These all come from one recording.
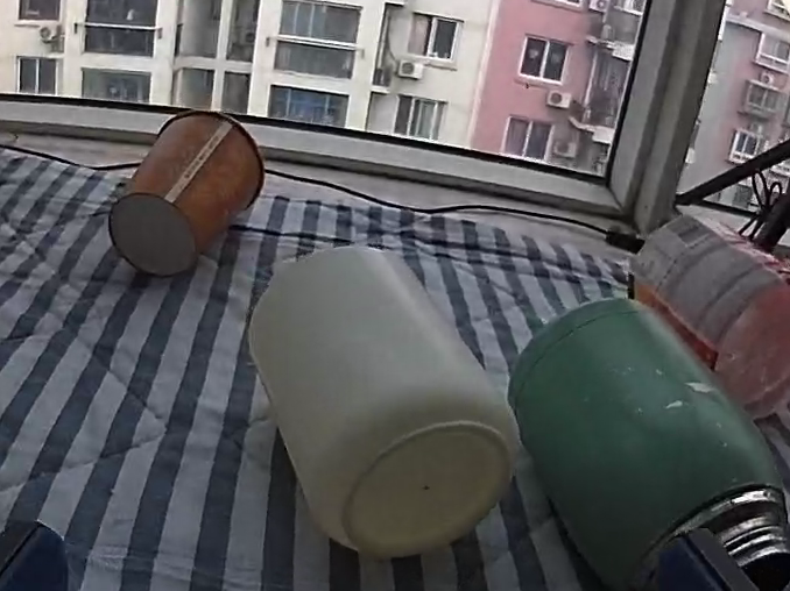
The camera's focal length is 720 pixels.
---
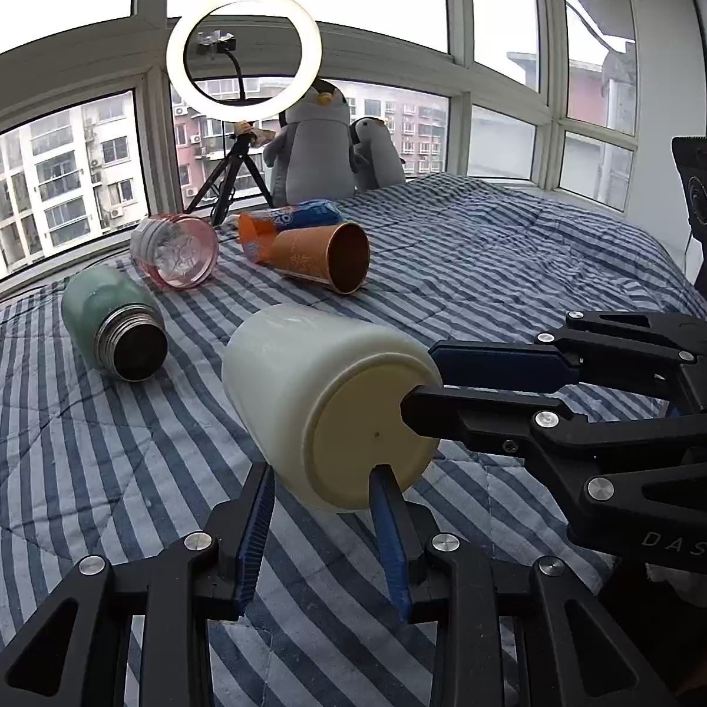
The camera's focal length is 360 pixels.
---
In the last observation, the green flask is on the left.
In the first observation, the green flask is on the right.
